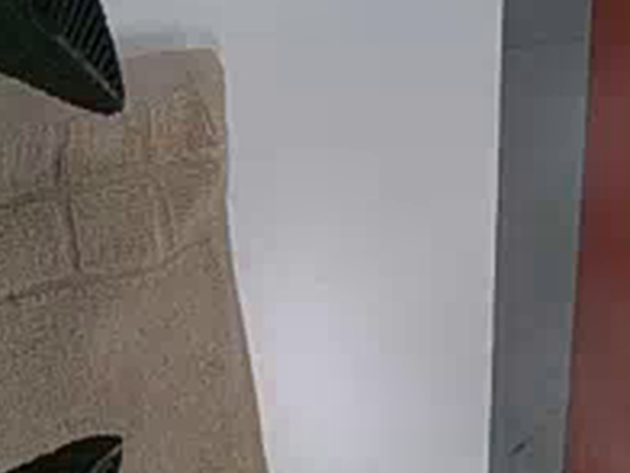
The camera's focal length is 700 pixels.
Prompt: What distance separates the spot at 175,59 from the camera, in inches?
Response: approx. 10.3 inches

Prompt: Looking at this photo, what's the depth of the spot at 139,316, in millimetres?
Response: approx. 272 millimetres

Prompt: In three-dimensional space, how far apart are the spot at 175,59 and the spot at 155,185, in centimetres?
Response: approx. 4.6 centimetres

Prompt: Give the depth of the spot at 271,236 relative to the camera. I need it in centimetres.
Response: approx. 30.4 centimetres

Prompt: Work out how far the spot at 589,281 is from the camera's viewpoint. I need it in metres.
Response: approx. 2.266 metres

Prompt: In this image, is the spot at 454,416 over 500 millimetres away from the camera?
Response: no

